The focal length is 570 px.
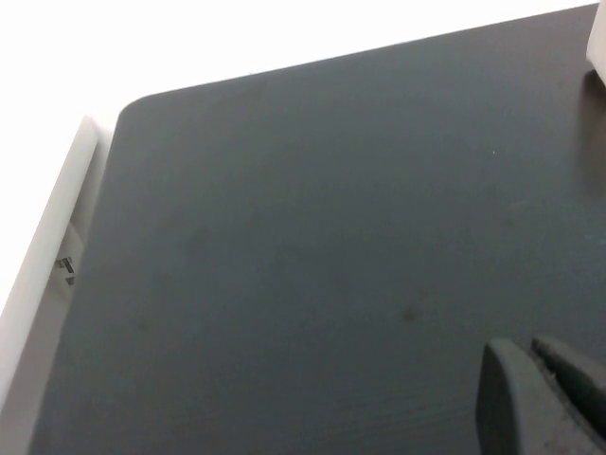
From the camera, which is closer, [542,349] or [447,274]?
[542,349]

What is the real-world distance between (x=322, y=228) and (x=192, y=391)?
0.138 meters

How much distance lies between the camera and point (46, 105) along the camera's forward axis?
0.623 meters

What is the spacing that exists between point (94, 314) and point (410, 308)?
19.9 cm

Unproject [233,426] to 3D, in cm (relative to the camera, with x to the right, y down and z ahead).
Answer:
(-3.3, 9.6, 28.9)

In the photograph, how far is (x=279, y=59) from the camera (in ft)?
1.961

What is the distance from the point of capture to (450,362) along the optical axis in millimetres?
292

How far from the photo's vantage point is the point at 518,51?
1.664 feet

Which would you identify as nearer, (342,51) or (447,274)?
(447,274)

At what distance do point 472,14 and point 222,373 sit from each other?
45.7 cm

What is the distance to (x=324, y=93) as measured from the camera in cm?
52.0

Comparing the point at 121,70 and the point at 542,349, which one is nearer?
the point at 542,349

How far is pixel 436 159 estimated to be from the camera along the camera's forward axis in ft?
1.368

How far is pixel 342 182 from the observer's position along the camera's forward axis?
0.419 meters

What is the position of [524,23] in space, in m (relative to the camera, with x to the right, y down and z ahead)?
(0.212, -0.200, 0.544)

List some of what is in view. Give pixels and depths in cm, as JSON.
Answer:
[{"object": "case", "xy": [597, 43], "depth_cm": 44.8}]

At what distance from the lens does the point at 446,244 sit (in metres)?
0.353

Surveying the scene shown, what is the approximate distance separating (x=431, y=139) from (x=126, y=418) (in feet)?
0.943
